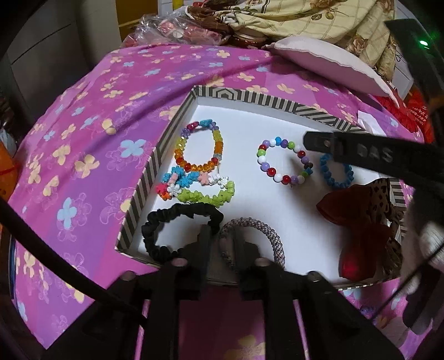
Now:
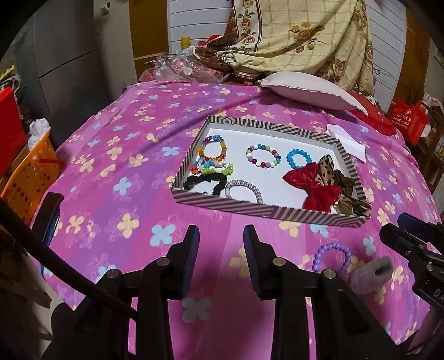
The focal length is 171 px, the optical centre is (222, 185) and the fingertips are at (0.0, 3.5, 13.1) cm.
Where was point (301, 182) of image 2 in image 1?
[344, 217]
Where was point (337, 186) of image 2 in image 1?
[387, 224]
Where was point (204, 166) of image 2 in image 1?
[181, 184]
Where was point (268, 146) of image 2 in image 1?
[292, 143]
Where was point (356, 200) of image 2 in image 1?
[400, 246]
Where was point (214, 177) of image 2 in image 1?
[199, 209]
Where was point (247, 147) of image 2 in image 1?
[259, 144]
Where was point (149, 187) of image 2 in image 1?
[96, 220]
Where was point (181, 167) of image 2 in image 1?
[138, 189]
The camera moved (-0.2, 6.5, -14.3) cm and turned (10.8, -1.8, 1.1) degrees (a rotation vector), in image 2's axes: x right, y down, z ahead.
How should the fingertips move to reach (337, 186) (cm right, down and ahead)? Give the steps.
Same point in image 1: (387, 224)
Lens distortion: too large to triangulate
Estimated depth ≈ 24.9 cm
Right of the camera ≈ 20.2 cm
Down from the camera ≈ 0.1 cm
Offset = (right, down, depth) - fingertips = (20.2, 0.1, 24.9) - (0.0, 3.5, 13.1) = (20.2, -3.4, 11.8) cm
Would closing now pinch that exact spot? no
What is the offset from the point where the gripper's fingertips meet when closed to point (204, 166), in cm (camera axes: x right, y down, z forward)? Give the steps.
Same point in image 1: (181, 184)
Lens distortion: small
Corrected for the turn = (181, 184) rotated by (-10.8, 1.8, -1.1) degrees = (186, 217)
Shift in y = 217 - 166 = 51 px
Pixels from centre = 217 - 185 = 32 px
Depth = (focal length * move down - pixels from centre * move ahead) / shift = (171 * 6.5 - 32 * (-14.3)) / 51 = (1111.5 - (-457.6)) / 51 = 1569.1 / 51 = 30.8 cm
Right of the camera ≈ -3.3 cm
Down from the camera ≈ -3.6 cm
Offset = (right, down, depth) - fingertips = (-3.3, -3.6, 30.8) - (0.0, 3.5, 13.1) = (-3.3, -7.1, 17.7) cm
Would closing now pinch that exact spot? no
